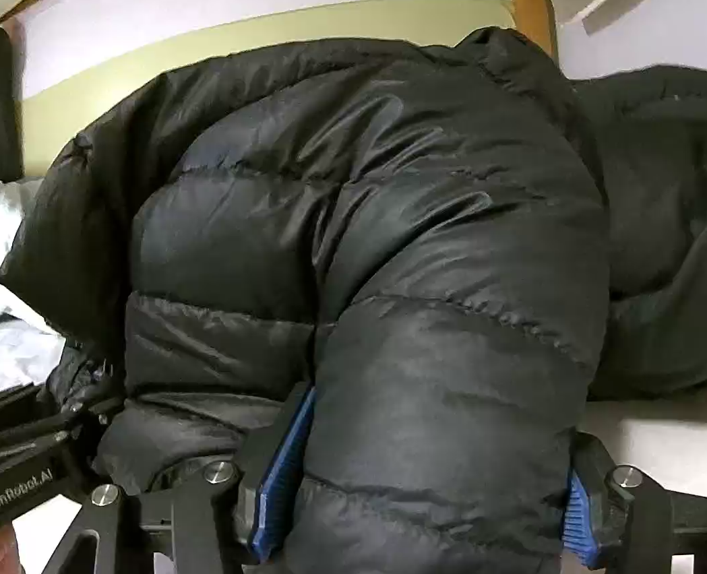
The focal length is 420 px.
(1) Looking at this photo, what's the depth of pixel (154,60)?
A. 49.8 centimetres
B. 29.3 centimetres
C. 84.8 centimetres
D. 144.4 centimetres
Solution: C
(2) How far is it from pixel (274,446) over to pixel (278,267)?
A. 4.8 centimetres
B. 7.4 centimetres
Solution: A
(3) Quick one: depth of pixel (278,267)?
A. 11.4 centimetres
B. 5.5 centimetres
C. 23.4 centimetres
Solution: A
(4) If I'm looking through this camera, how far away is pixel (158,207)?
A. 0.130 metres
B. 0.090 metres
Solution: A
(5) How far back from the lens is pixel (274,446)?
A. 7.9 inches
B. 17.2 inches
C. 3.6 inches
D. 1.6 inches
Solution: C
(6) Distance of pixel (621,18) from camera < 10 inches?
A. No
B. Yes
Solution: A
